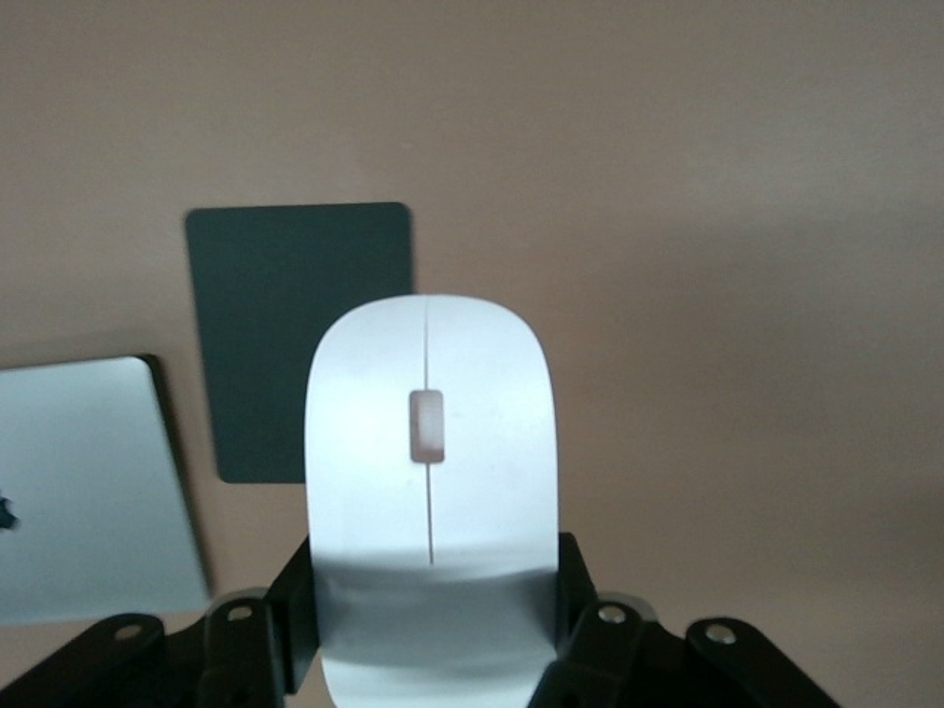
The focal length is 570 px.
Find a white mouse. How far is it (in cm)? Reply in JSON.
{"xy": [431, 441], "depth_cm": 12.9}
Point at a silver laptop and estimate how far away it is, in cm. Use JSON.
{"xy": [96, 531], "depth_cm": 44.9}
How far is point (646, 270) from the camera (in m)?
0.399
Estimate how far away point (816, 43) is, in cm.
36.5
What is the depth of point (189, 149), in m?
0.392
